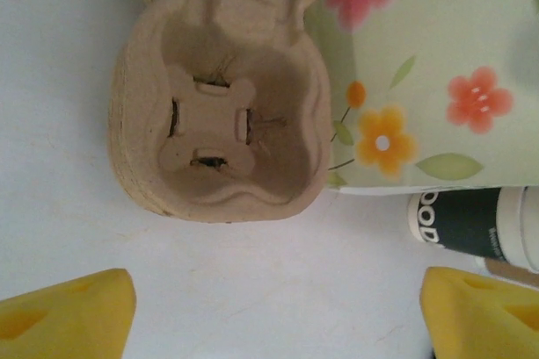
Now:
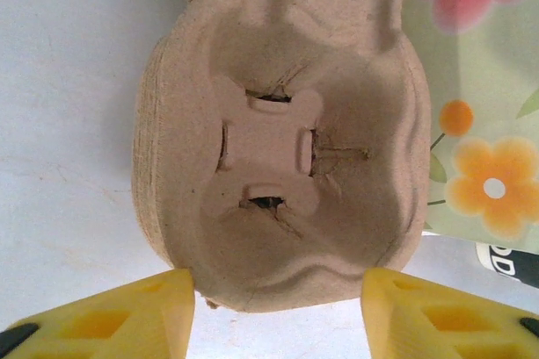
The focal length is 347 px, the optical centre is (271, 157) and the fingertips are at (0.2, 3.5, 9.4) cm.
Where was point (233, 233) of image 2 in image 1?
[183, 177]
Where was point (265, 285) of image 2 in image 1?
[204, 202]
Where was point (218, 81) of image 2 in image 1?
[172, 69]
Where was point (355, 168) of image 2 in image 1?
[278, 133]
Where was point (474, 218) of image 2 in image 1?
[372, 168]
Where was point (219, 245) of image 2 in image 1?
[172, 180]
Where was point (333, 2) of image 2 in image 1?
[249, 9]
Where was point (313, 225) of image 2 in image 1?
[248, 177]
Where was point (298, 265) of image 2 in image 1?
[230, 190]
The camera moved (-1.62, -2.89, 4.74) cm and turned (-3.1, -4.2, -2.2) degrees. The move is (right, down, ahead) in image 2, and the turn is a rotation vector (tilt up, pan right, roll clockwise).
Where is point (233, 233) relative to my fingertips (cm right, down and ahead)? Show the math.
Same point in image 1: (183, 177)
Lens distortion: small
Corrected for the turn = (183, 177) rotated by (3.1, 4.2, 2.2) degrees = (209, 155)
Parallax in y = 155 − 233 = -78 px
Pixels from centre = 155 − 157 = -2 px
Depth = (focal length × move down − pixels from centre × move ahead) / parallax = (347 × (-2.89) − (-2) × 4.74) / (-78) = (-1002.83 − (-9.48)) / (-78) = -993.35 / (-78) = 12.7 cm
Right of the camera = (x − centre x) × depth / focal length = (233 − 271) × 12.7 / 347 = -1.4 cm
Down from the camera = (y − centre y) × depth / focal length = (233 − 157) × 12.7 / 347 = 2.8 cm
From the fingertips = (right, down, depth) − fingertips = (-1.4, 2.8, 12.7) − (0.2, 3.5, 9.4) = (-1.6, -0.7, 3.3) cm
If I closed now, would that point be between the fingertips? no
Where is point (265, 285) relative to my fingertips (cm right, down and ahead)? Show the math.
Same point in image 1: (204, 202)
Lens distortion: small
Corrected for the turn = (204, 202) rotated by (3.1, 4.2, 2.2) degrees = (229, 181)
Parallax in y = 181 − 285 = -104 px
Pixels from centre = 181 − 157 = 24 px
Depth = (focal length × move down − pixels from centre × move ahead) / parallax = (347 × (-2.89) − 24 × 4.74) / (-104) = (-1002.83 − 113.76) / (-104) = -1116.59 / (-104) = 10.7 cm
Right of the camera = (x − centre x) × depth / focal length = (265 − 271) × 10.7 / 347 = -0.2 cm
Down from the camera = (y − centre y) × depth / focal length = (285 − 157) × 10.7 / 347 = 3.9 cm
From the fingertips = (right, down, depth) − fingertips = (-0.2, 3.9, 10.7) − (0.2, 3.5, 9.4) = (-0.4, 0.4, 1.3) cm
If I closed now, would that point be between the fingertips? maybe
